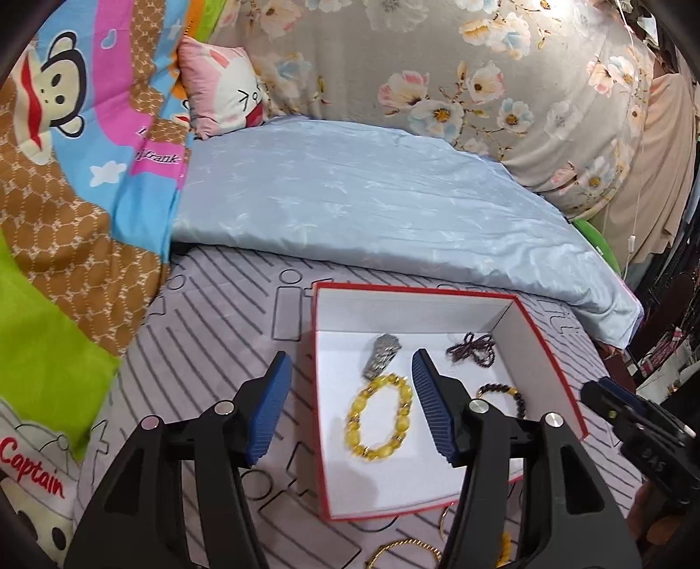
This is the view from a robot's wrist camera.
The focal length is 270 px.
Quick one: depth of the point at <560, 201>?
around 0.923 meters
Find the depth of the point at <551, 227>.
around 0.662 meters
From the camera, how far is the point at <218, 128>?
around 0.617 meters
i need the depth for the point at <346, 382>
around 0.229 meters
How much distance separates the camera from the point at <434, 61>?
around 0.688 meters
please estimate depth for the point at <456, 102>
around 0.810 meters
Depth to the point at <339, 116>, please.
around 0.903 meters
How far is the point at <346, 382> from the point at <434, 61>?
around 1.050 meters
